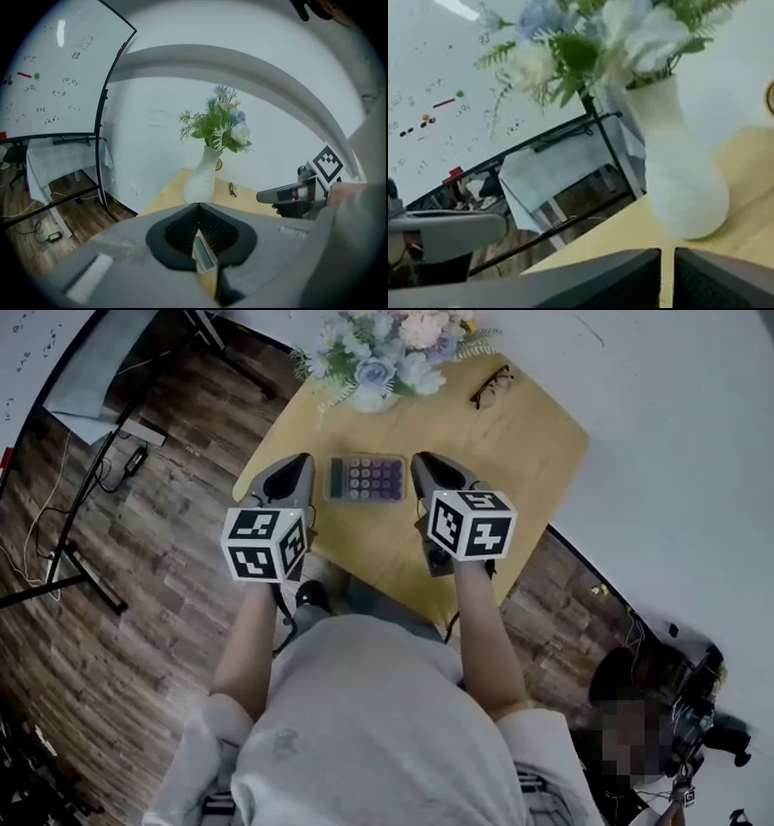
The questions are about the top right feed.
What is the distance between the surface at x=646, y=137 and the surface at x=674, y=36, measured point to point?
roughly 11.5 cm

please estimate depth for the surface at x=674, y=36
roughly 11.5 cm

How much farther than the surface at x=646, y=137 is the surface at x=620, y=117 from the camera?
roughly 88.1 cm

How much more distant than the surface at x=664, y=129 is the surface at x=616, y=159?
roughly 82.0 cm

